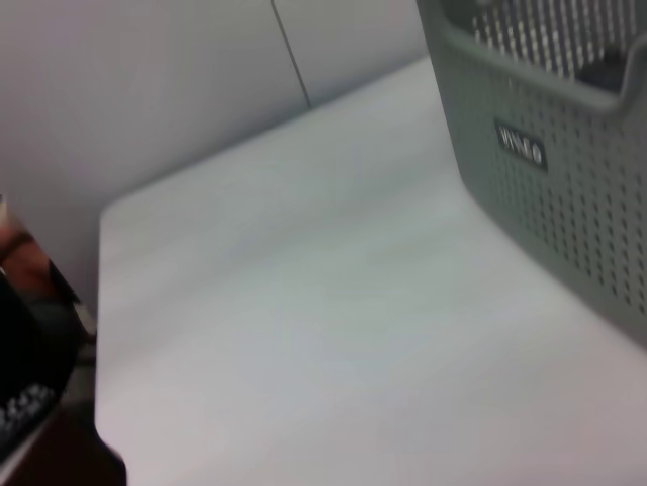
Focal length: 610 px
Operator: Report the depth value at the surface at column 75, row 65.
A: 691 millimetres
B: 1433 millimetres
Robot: A
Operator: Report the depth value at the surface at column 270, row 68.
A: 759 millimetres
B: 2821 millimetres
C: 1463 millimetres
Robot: A
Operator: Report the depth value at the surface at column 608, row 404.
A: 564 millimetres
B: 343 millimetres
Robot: B
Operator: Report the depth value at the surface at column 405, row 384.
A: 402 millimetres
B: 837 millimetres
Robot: A
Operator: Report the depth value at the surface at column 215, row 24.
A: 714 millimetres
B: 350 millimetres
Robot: A
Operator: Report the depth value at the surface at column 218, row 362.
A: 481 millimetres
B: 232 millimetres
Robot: A
